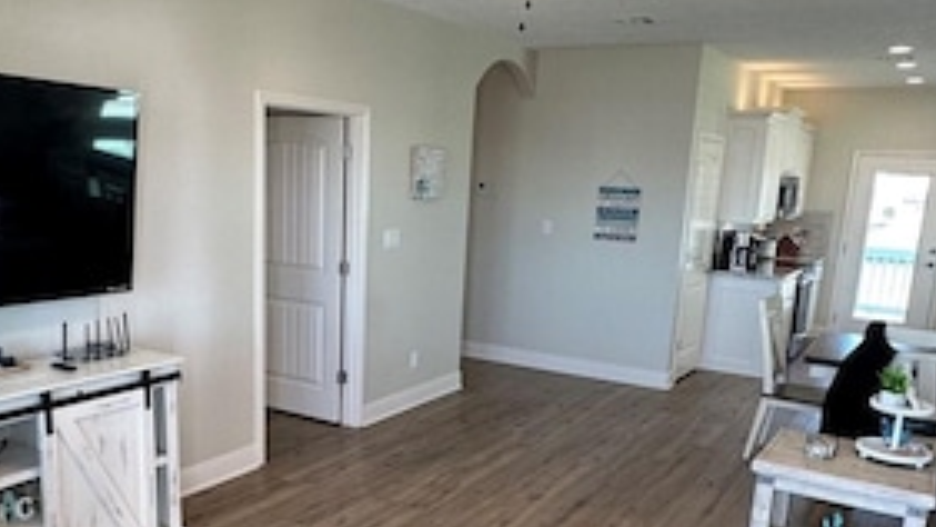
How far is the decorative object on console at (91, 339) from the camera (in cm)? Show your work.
Opposite edges: (54, 354), (131, 342)
True size ~ 34.3 cm
Size in pixels = sqrt((131 - 54)**2 + (354 - 342)**2) = 78 px
Focal length ~ 850 px
Distance from the camera = focal length * true size / size in pixels = 850 * 34.3 / 78 = 373.8 cm
